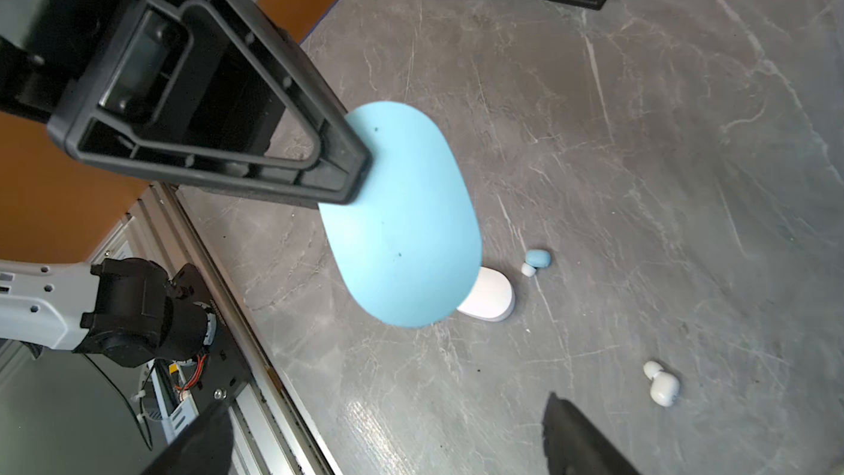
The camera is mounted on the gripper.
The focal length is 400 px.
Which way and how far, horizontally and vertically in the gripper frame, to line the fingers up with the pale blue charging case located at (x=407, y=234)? Right 4 mm, up 31 mm.
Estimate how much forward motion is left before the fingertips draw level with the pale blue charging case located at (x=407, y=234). 28 mm.
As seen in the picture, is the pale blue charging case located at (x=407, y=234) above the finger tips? Yes.
